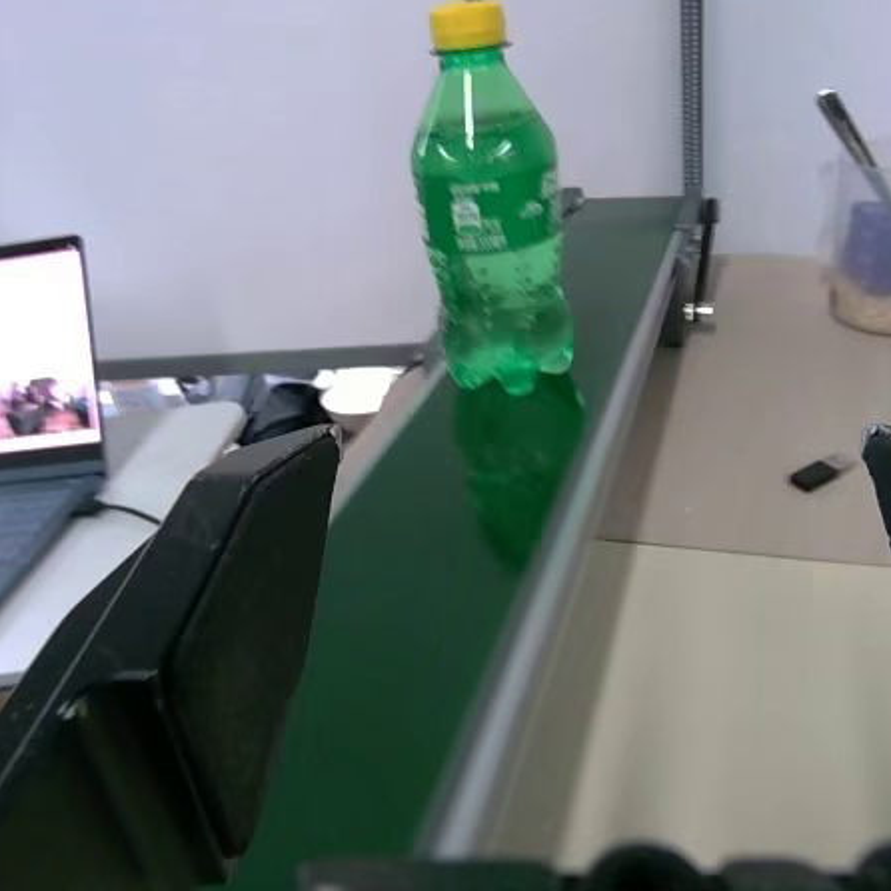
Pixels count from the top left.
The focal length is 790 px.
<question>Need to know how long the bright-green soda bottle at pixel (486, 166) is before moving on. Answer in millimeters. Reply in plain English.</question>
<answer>The span of the bright-green soda bottle at pixel (486, 166) along its longest direction is 169 mm.</answer>
